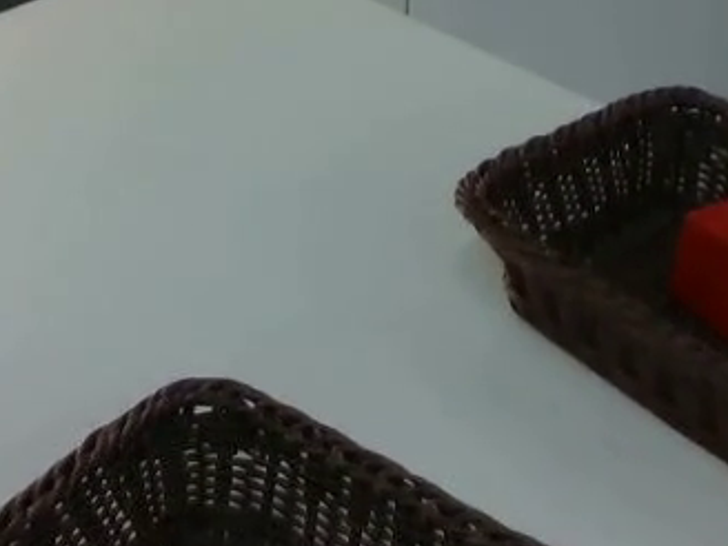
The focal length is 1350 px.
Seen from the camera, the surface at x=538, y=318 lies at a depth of 70.4 cm.
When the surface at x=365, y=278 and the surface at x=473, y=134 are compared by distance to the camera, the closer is the surface at x=365, y=278.
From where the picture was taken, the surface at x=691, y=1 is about 82.9 cm away.
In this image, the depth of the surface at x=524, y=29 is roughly 93.4 cm.
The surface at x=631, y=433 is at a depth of 65.8 cm.
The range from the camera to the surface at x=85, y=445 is 55.7 cm.
